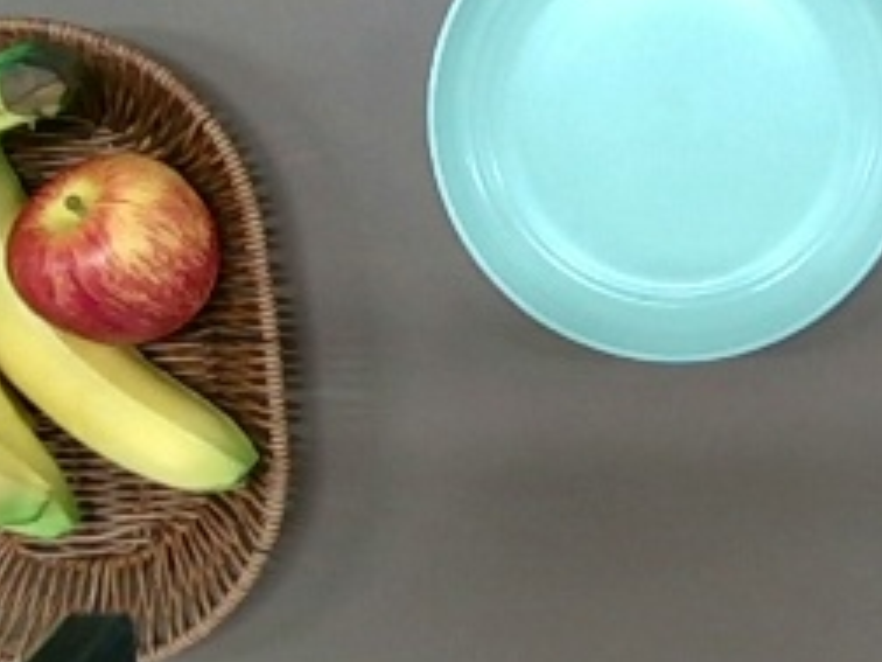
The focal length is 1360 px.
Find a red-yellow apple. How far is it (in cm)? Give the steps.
Location: (113, 243)
Opposite edges: (48, 183), (184, 319)
Apparent size = √((184 - 48)² + (319 - 183)²) = 192 px
Real size ≈ 7.5 cm
Distance from the camera = focal length × real size / apparent size = 1360 × 7.5 / 192 = 53.1 cm
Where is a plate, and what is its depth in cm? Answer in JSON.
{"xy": [673, 75], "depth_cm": 55.6}
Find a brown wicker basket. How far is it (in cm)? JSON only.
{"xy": [162, 555], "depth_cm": 58.8}
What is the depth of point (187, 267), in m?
0.524
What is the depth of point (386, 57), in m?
0.568
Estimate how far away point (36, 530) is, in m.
0.551
